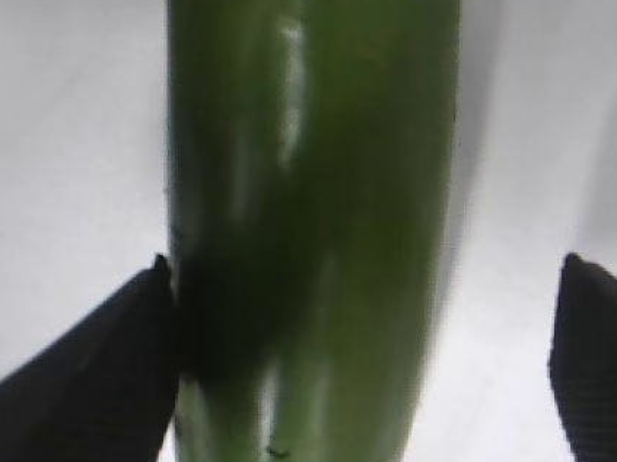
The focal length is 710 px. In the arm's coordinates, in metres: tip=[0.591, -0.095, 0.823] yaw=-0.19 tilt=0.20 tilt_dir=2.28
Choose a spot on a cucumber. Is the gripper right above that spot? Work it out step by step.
Cucumber: at (312, 133)
Spot straight below the gripper: (365, 314)
Error right in the image: about -0.006 m
Error up in the image: about 0.035 m
Image right, in the arm's axes = (cos(yaw), sin(yaw)) = (cos(-0.19), sin(-0.19)) = (0.982, -0.189)
Image up, in the arm's axes = (-sin(yaw), cos(yaw)) = (0.189, 0.982)
Move = error right * image right + error up * image up = -0.006 * (0.982, -0.189) + 0.035 * (0.189, 0.982) = (0.001, 0.036) m
New position = tip + move = (0.591, -0.095) + (0.001, 0.036) = (0.592, -0.059) m
Length of the move = sqrt(0.001^2 + 0.036^2) = 0.036 m
Lined up (within 0.02 m)? 0.036 >= 0.02, so no
